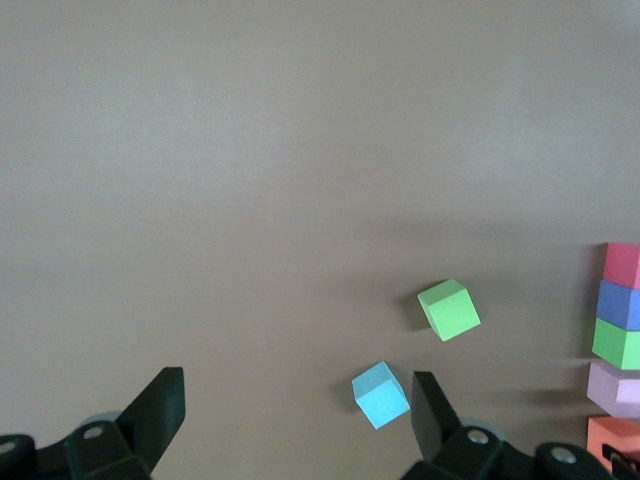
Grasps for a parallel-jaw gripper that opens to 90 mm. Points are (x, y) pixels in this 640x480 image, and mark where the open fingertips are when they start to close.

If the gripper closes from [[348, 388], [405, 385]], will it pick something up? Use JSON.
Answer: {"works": true}

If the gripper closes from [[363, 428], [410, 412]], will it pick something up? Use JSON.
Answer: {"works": false, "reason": "slips"}

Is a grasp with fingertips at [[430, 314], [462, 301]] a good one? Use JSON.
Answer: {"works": false, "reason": "too_narrow"}

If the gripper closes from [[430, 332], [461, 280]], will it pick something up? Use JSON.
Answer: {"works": true}

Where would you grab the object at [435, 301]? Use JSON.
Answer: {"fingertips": [[422, 319], [471, 296]]}

